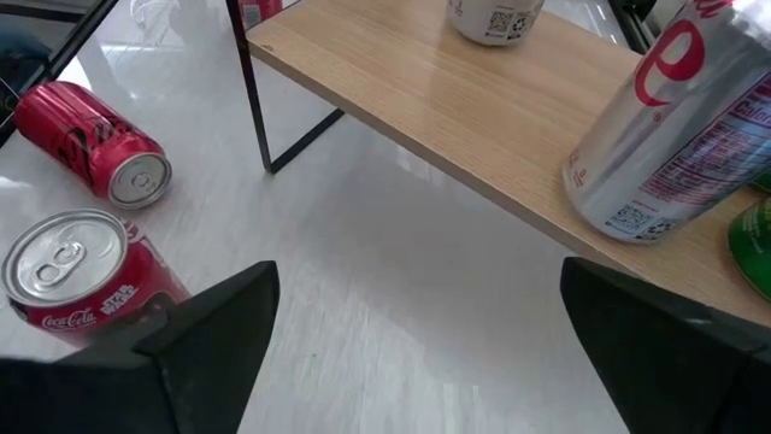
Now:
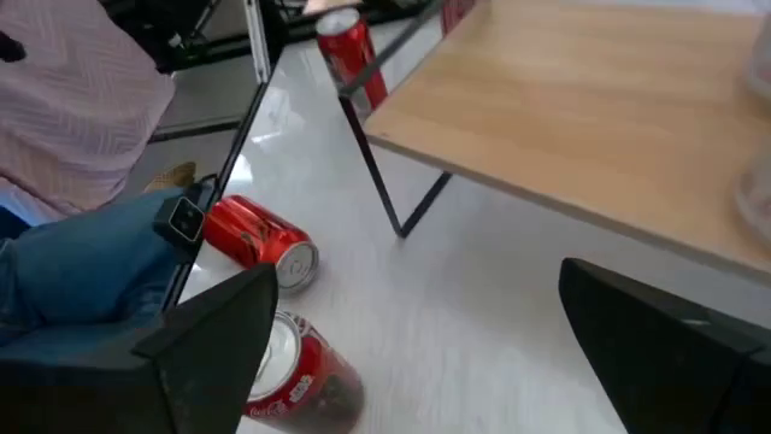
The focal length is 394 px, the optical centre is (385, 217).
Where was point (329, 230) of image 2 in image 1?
[189, 151]
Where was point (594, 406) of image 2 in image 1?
[422, 350]
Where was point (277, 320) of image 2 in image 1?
[101, 221]
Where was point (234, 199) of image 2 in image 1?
[65, 86]
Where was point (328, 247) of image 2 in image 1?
[184, 167]
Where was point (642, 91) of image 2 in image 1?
[517, 72]
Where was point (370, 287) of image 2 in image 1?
[226, 217]
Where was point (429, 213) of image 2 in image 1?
[304, 155]
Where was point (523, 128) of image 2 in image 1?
[410, 76]
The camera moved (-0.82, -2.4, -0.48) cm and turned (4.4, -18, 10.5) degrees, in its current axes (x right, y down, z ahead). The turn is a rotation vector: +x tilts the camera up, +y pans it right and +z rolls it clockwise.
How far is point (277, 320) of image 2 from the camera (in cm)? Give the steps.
In image 1: (101, 221)
Lens distortion: small
Corrected for the turn = (101, 221) rotated by (-4.4, 18, -10.5) degrees = (264, 283)
Shift in y = 283 − 320 = -37 px
Pixels from centre = 283 − 217 = 66 px
Depth = (focal length × move down − pixels from centre × move ahead) ÷ shift = (394 × (-2.4) − 66 × (-0.48)) ÷ (-37) = (-945.6 − (-31.68)) ÷ (-37) = -913.92 ÷ (-37) = 24.7 cm
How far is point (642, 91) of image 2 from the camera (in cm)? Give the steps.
In image 1: (517, 72)
Lens distortion: small
Corrected for the turn = (517, 72) rotated by (-4.4, 18, -10.5) degrees = (637, 49)
Shift in y = 49 − 91 = -42 px
Pixels from centre = 49 − 217 = -168 px
Depth = (focal length × move down − pixels from centre × move ahead) ÷ shift = (394 × (-2.4) − (-168) × (-0.48)) ÷ (-42) = (-945.6 − 80.64) ÷ (-42) = -1026.24 ÷ (-42) = 24.4 cm
